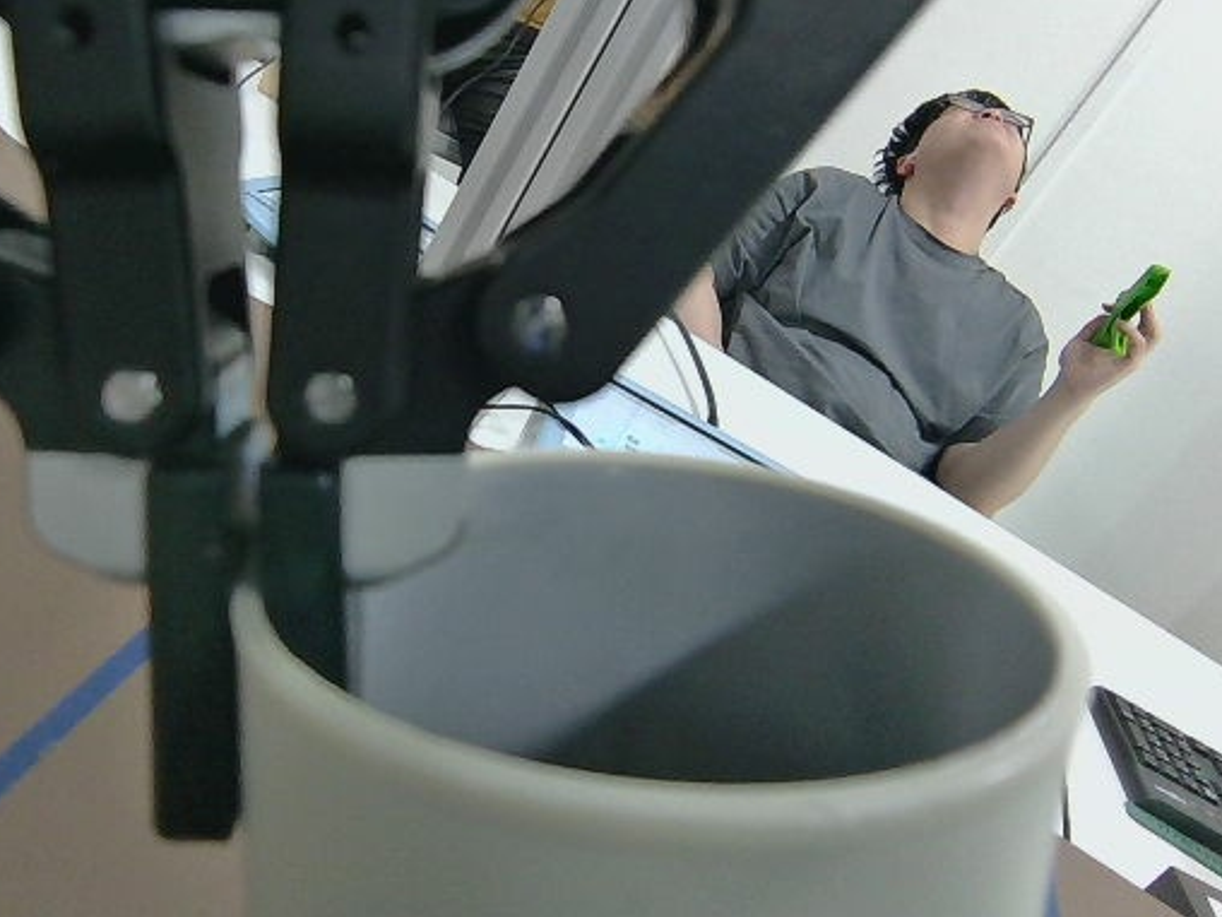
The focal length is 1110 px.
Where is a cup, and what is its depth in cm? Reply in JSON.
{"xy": [679, 689], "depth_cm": 16.0}
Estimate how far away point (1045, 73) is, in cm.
220.3
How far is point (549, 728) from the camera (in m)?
0.164
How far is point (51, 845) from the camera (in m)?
0.330
